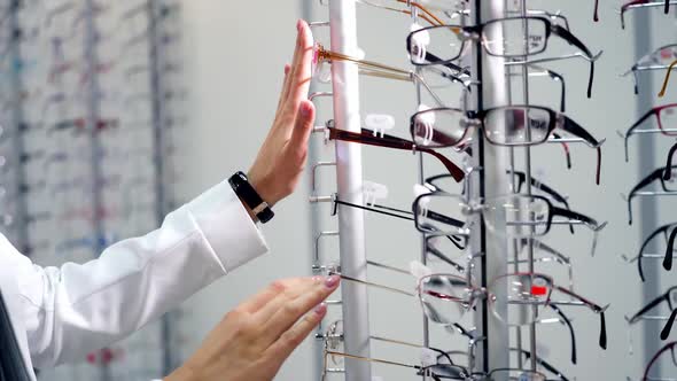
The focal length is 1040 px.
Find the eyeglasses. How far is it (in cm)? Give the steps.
Pixel: (496, 215)
Edges: (413, 208), (606, 224)
Size in the image = √((606 − 413)² + (224 − 208)²) = 194 px
Physical size ≈ 16.6 cm
Distance from the camera = focal length × physical size ÷ size in the image = 1040 × 16.6 ÷ 194 = 89.0 cm
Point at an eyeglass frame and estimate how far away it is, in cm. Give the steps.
Pixel: (480, 209)
Edges: (413, 204), (606, 223)
Size in the image = √((606 − 413)² + (223 − 204)²) = 194 px
Physical size ≈ 17.4 cm
Distance from the camera = focal length × physical size ÷ size in the image = 1040 × 17.4 ÷ 194 = 93.3 cm
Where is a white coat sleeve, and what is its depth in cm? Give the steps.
Pixel: (134, 279)
Edges: (26, 334), (249, 219)
Size in the image = √((249 − 26)² + (334 − 219)²) = 251 px
Physical size ≈ 26.9 cm
Distance from the camera = focal length × physical size ÷ size in the image = 1040 × 26.9 ÷ 251 = 111.5 cm
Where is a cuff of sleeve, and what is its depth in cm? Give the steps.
Pixel: (227, 226)
Edges: (205, 192), (248, 261)
Size in the image = √((248 − 205)² + (261 − 192)²) = 81 px
Physical size ≈ 8.7 cm
Distance from the camera = focal length × physical size ÷ size in the image = 1040 × 8.7 ÷ 81 = 111.7 cm
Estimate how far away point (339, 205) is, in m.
1.099
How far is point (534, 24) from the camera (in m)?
0.877
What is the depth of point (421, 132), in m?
0.932
